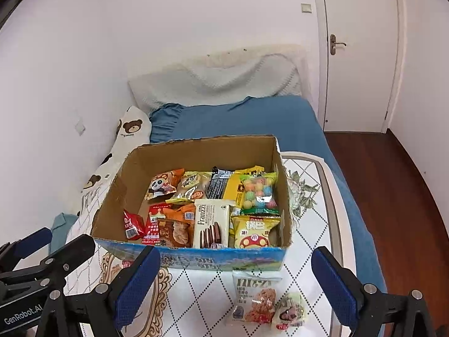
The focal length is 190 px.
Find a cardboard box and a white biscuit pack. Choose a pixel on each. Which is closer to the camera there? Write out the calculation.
Cardboard box: at (191, 200), depth ≈ 37.2 cm
White biscuit pack: at (212, 223), depth ≈ 32.3 cm
Compare the depths: 32.3 < 37.2
Answer: white biscuit pack
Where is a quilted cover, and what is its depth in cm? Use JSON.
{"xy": [205, 309], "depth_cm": 28.0}
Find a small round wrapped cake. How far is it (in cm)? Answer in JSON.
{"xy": [290, 310], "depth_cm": 25.5}
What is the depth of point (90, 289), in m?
0.327
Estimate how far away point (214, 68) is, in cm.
127.7
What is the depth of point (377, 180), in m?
1.275
